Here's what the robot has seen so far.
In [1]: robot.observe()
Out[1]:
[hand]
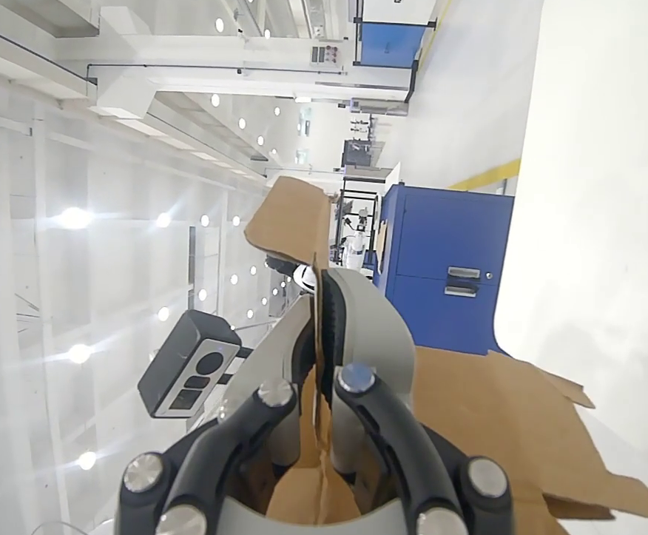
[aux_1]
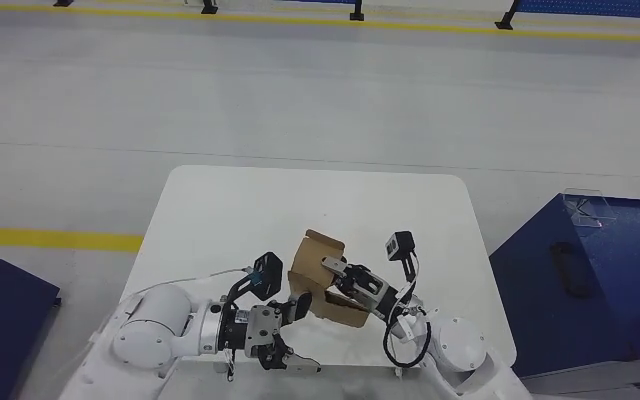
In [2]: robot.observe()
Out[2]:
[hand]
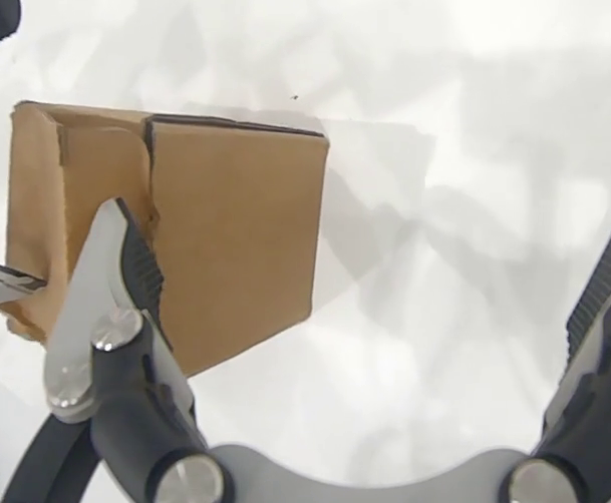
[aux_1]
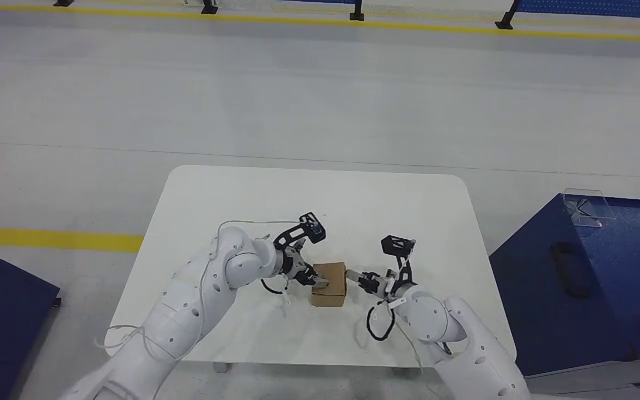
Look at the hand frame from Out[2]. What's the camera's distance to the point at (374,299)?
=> The range from the camera to the point at (374,299) is 0.6 feet.
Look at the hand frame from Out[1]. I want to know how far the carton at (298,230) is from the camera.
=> Along the camera's viewing axis, the carton at (298,230) is 0.4 feet out.
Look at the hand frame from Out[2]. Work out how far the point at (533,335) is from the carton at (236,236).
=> The real-world distance between the point at (533,335) and the carton at (236,236) is approximately 0.3 feet.
